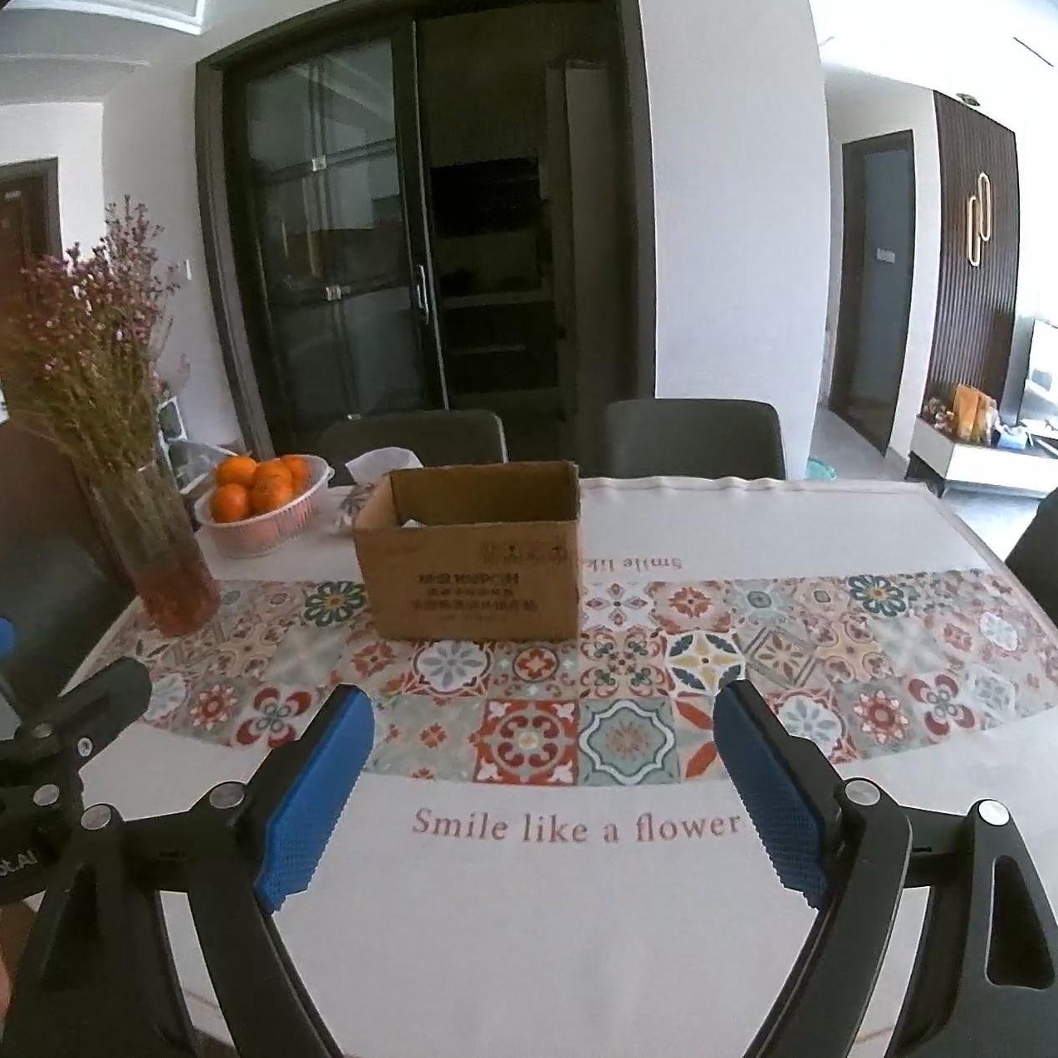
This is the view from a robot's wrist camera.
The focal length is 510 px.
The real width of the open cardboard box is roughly 23.3 centimeters.
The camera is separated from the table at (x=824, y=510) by 77.7 centimeters.
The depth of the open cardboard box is 51.7 centimeters.
